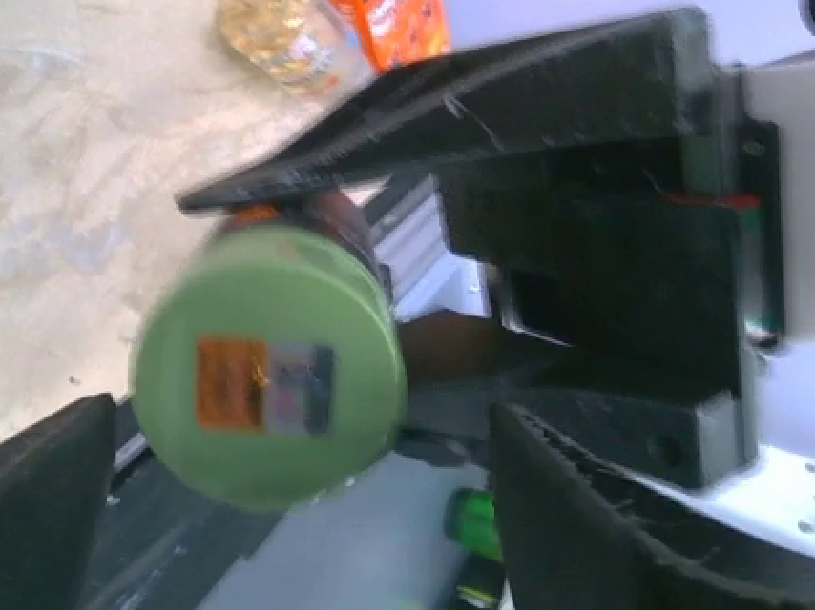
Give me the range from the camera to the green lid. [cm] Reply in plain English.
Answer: The z-distance from the camera to the green lid is 13.3 centimetres.
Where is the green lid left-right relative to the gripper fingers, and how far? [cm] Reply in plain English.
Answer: With respect to the gripper tips, the lateral displacement of the green lid is 0.4 centimetres to the left.
